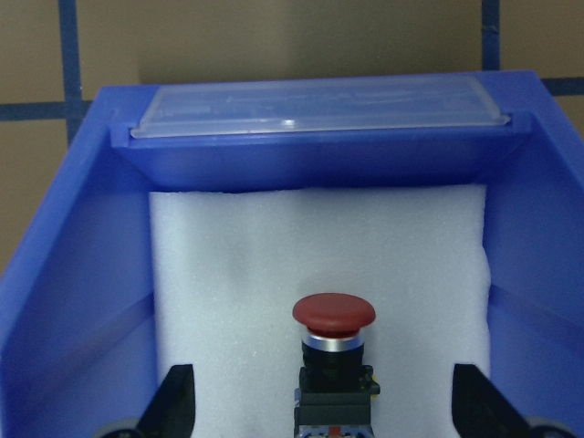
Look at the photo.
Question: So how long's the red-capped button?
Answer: A ruler laid along the red-capped button would read about 3.9 cm.

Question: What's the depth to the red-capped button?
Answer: The red-capped button lies at roughly 19.5 cm from the camera.

